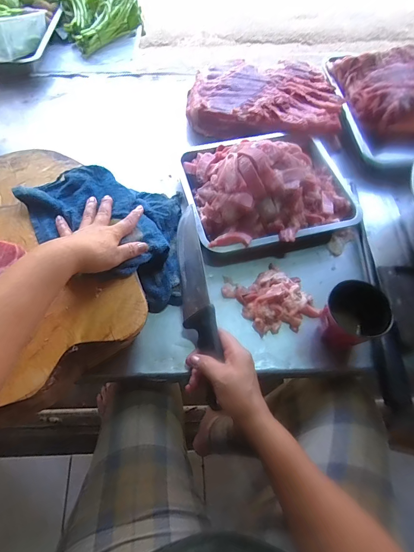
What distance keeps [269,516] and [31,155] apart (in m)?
0.656

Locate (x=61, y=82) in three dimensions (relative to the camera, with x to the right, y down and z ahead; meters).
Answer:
(-0.367, -0.488, 0.797)

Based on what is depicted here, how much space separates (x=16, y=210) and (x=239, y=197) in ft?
1.154

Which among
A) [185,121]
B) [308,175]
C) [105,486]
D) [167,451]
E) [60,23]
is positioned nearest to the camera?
[105,486]

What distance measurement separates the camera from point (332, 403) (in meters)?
0.499

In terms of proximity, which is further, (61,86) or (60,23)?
(60,23)

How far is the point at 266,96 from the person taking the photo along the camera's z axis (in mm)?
719

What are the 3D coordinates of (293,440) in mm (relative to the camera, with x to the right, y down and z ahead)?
(104, 199, 403)

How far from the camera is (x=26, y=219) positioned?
18.65 inches

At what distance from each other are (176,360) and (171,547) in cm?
21.7

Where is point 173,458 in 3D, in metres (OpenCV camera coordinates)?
(-0.048, 0.258, 0.463)

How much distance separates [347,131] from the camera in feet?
2.338

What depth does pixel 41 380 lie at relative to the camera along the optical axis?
365mm

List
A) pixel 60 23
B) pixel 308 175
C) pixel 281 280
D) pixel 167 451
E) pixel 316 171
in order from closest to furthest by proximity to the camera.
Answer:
pixel 167 451 → pixel 281 280 → pixel 308 175 → pixel 316 171 → pixel 60 23

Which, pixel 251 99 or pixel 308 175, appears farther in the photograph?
pixel 251 99

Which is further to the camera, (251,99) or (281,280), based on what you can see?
(251,99)

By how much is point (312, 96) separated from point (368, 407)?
632 millimetres

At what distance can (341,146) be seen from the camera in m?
0.732

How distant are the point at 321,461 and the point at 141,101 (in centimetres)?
81.8

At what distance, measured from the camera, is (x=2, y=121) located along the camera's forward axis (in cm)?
71.5

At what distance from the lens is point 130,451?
43.9 cm

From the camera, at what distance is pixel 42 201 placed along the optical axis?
0.476 meters

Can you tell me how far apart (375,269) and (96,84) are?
2.522 ft
